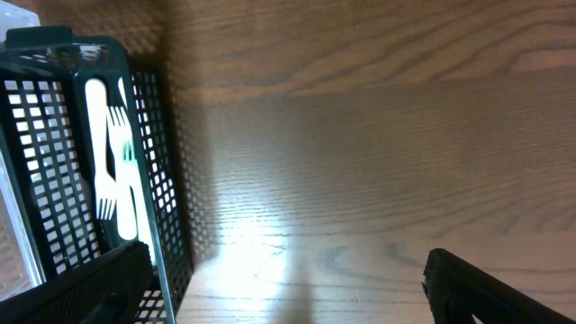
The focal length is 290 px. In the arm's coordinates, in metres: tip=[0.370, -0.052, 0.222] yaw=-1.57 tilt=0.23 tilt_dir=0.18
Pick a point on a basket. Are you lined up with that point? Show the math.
Basket: at (50, 58)
Where the gripper would land: (295, 150)
Error right in the image: about -0.217 m
Error up in the image: about 0.090 m
Image right, in the arm's axes = (cos(yaw), sin(yaw)) = (cos(-1.57), sin(-1.57)) = (0.001, -1.000)
Image up, in the arm's axes = (-sin(yaw), cos(yaw)) = (1.000, 0.001)
Move = error right * image right + error up * image up = -0.217 * (0.001, -1.000) + 0.090 * (1.000, 0.001) = (0.090, 0.217) m
New position = tip + move = (0.370, -0.052) + (0.090, 0.217) = (0.460, 0.165) m
Length of the move = sqrt(0.090^2 + 0.217^2) = 0.235 m
Lined up (within 0.02 m)? 0.235 >= 0.02, so no
